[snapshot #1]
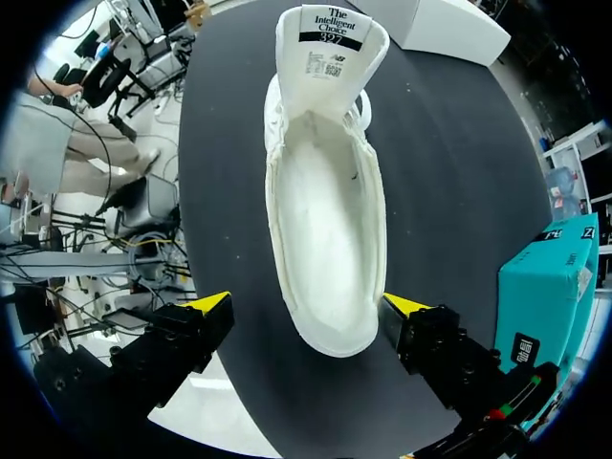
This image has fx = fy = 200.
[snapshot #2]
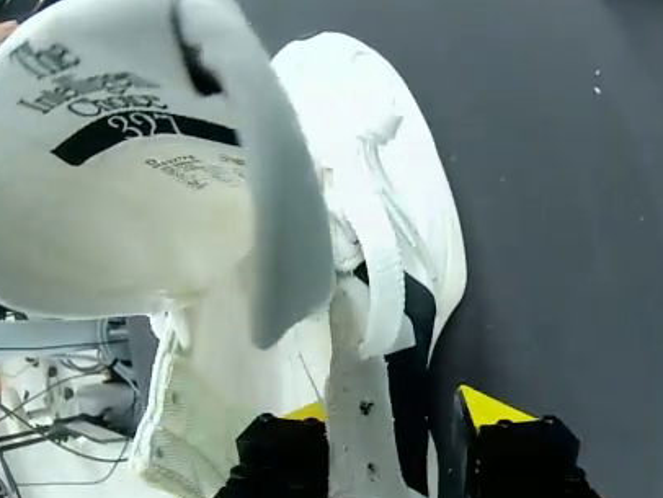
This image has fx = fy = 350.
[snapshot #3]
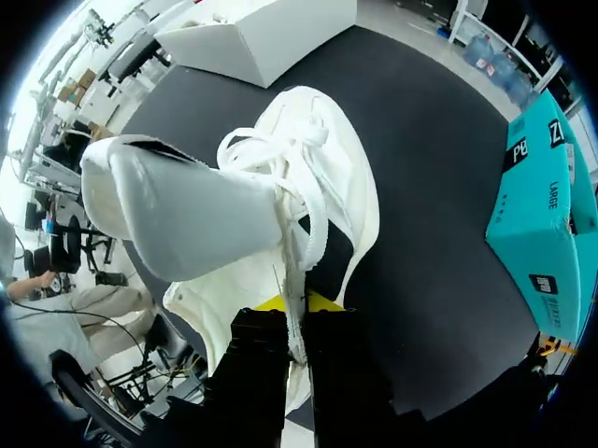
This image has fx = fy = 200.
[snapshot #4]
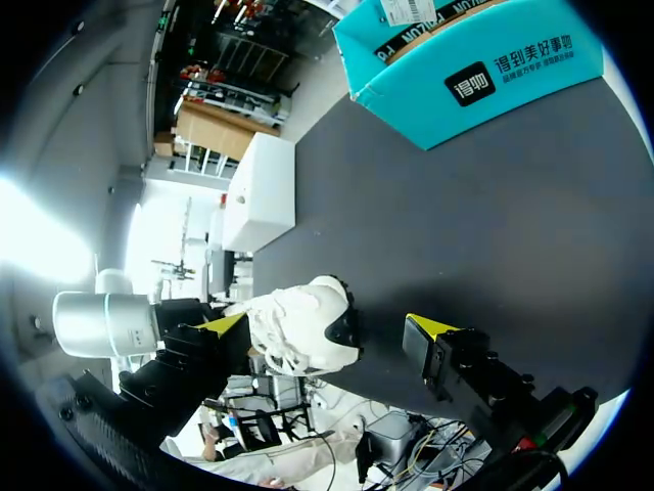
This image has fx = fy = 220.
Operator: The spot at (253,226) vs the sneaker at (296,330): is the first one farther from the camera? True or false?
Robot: true
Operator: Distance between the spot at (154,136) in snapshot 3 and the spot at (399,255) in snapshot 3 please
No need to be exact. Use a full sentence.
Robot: The estimated distance from the spot at (399,255) in snapshot 3 to the spot at (154,136) in snapshot 3 is 19 inches.
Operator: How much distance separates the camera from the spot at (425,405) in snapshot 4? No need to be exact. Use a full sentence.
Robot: The range from the camera to the spot at (425,405) in snapshot 4 is 9 inches.
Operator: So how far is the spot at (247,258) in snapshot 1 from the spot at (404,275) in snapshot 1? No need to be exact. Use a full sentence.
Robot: The spot at (404,275) in snapshot 1 lies at a distance from the spot at (247,258) in snapshot 1 of about 7 inches.
